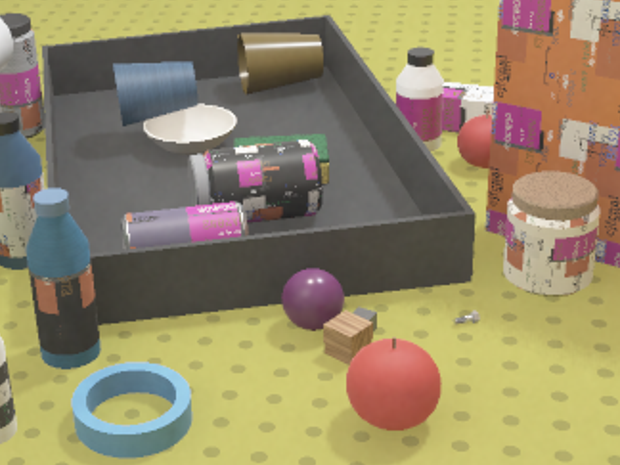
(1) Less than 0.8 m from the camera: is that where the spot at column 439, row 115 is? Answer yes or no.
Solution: No.
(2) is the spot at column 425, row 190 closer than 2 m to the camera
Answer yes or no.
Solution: Yes.
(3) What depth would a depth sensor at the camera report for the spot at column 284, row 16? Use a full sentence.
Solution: The distance from the camera to the spot at column 284, row 16 is 1.89 m.
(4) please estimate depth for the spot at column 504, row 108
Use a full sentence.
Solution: The depth of the spot at column 504, row 108 is 1.19 m.
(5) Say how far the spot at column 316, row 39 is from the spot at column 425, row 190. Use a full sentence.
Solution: From the spot at column 316, row 39 to the spot at column 425, row 190 it is 0.39 m.
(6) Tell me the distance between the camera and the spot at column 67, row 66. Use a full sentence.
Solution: Seen from the camera, the spot at column 67, row 66 lies at a depth of 1.60 m.
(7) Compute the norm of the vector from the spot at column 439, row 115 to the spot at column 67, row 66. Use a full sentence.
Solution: As the crow flies, the spot at column 439, row 115 to the spot at column 67, row 66 is 0.52 m.
